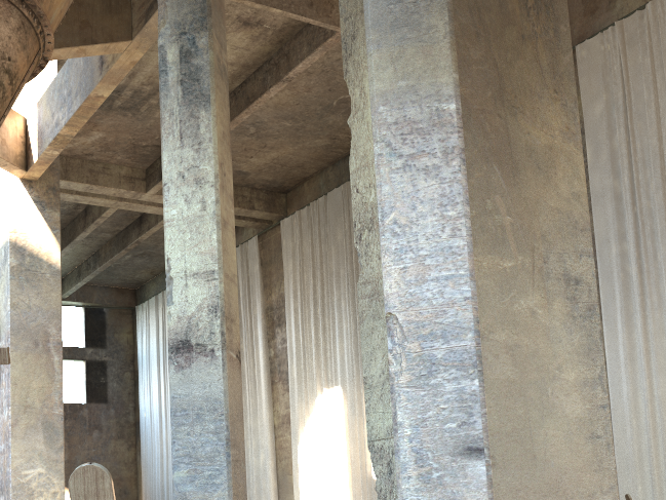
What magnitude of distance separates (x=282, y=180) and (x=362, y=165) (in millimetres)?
16317

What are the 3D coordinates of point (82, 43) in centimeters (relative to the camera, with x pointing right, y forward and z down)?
(-214, 789, -174)

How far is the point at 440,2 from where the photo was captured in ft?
11.7

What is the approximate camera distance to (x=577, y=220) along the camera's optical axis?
16.1 feet

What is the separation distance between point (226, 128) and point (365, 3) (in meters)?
1.83

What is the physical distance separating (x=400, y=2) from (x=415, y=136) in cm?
53

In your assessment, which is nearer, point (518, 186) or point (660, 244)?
point (518, 186)

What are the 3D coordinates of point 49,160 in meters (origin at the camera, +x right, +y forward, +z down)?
(-3.13, 10.02, -0.99)

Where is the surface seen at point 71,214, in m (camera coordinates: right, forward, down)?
(-6.40, 22.06, -0.89)

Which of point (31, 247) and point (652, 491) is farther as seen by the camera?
point (652, 491)

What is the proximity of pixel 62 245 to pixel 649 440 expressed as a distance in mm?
15595

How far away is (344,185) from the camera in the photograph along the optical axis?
19656 millimetres

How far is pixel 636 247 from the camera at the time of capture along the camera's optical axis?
44.0ft

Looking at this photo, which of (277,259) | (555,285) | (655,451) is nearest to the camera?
(555,285)

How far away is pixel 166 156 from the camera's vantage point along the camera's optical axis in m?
5.08

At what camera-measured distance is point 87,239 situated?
24.0 m

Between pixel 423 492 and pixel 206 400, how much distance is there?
1857mm

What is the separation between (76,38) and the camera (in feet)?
25.9

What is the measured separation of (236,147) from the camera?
19.1 m

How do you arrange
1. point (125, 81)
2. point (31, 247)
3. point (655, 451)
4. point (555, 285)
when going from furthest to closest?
point (125, 81)
point (655, 451)
point (31, 247)
point (555, 285)

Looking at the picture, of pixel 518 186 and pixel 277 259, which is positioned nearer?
pixel 518 186

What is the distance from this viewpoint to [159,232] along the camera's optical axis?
2386 cm

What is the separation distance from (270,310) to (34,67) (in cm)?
1580
